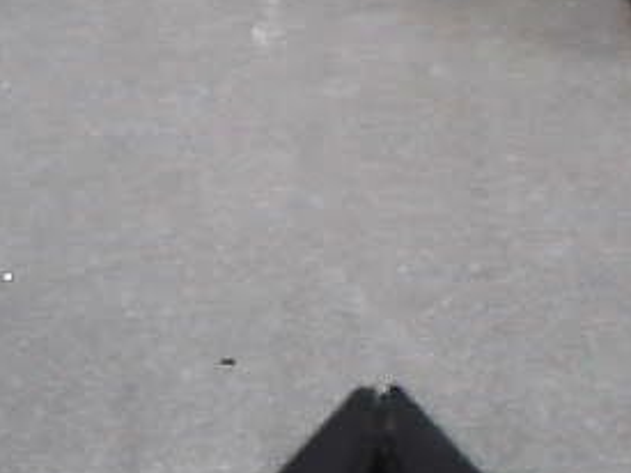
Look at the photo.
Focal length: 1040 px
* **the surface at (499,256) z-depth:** 31.0 cm
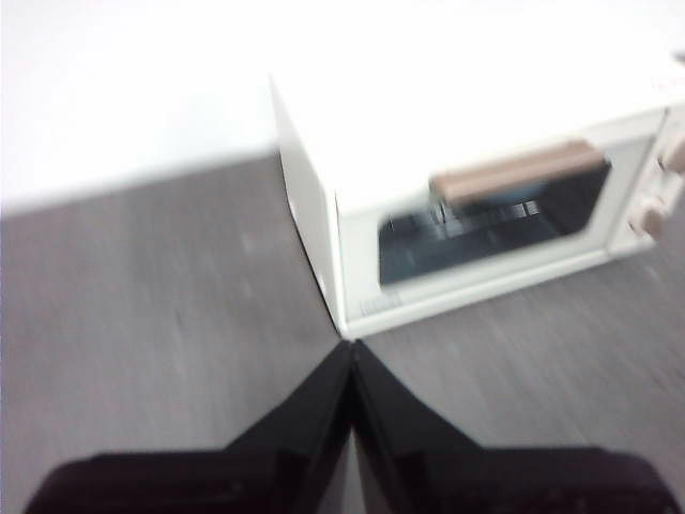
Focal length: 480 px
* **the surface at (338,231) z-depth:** 39.0 cm
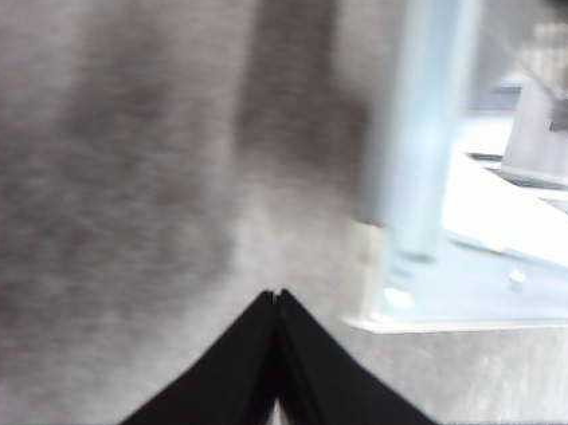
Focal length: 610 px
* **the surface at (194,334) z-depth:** 13.9 cm
